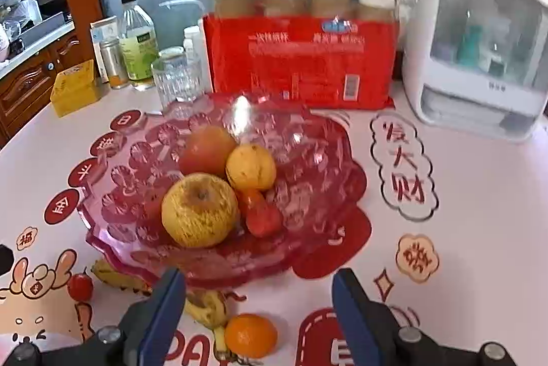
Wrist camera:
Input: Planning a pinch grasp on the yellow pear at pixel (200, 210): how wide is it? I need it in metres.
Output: 0.071
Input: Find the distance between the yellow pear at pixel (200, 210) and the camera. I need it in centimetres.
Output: 25.9
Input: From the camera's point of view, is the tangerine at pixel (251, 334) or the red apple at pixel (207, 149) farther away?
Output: red apple
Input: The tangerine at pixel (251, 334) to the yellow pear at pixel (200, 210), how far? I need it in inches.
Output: 4.4
